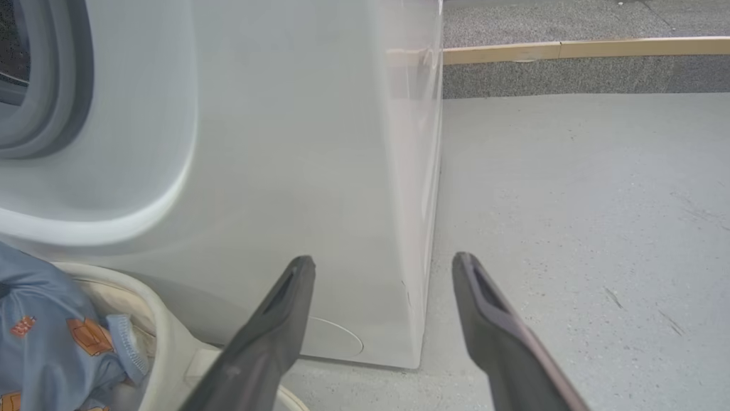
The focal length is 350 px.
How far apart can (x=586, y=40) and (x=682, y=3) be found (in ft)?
1.06

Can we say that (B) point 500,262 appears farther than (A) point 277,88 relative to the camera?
Yes

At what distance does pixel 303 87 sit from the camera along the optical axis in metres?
0.15

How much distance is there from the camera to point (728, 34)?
2.110 ft

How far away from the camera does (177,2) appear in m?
0.14

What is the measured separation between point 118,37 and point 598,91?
0.90 metres

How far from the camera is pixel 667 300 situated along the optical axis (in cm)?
42.4

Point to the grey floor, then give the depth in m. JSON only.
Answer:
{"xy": [604, 244], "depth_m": 0.501}

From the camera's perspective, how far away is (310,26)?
0.440 feet

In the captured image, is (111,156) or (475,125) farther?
(475,125)

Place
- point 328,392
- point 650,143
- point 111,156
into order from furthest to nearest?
point 650,143 → point 328,392 → point 111,156

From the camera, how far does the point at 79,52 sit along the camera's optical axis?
18.8 cm

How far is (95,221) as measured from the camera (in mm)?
306

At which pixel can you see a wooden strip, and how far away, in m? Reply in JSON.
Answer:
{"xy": [641, 47], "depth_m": 0.685}

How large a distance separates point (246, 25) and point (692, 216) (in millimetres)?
680

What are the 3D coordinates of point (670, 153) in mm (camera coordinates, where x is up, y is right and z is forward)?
(99, 575, 616)

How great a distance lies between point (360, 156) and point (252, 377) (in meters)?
0.12

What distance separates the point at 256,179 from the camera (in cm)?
20.1

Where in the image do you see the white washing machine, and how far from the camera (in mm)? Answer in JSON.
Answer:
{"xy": [300, 138], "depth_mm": 173}

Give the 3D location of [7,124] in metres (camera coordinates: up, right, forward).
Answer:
(0.056, -0.244, 0.239)
